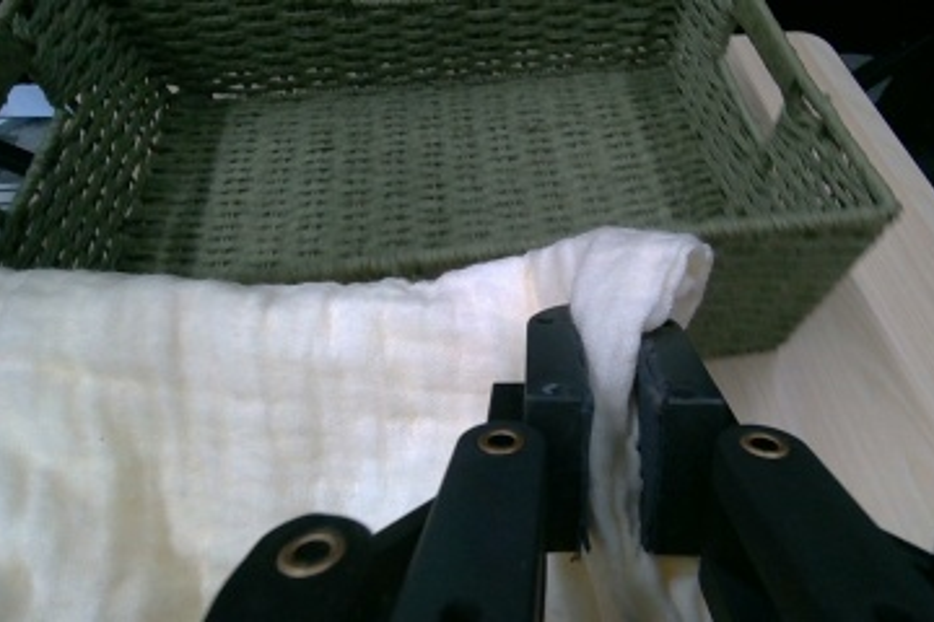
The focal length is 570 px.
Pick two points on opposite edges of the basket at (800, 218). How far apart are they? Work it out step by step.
Physical size ~ 40.3 cm
Edge pixels: (29, 178), (880, 178)
Size in the image = 880 - 29 = 851 px
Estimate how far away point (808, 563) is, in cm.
5.0
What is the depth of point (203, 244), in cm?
34.7
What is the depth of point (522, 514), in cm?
5.7
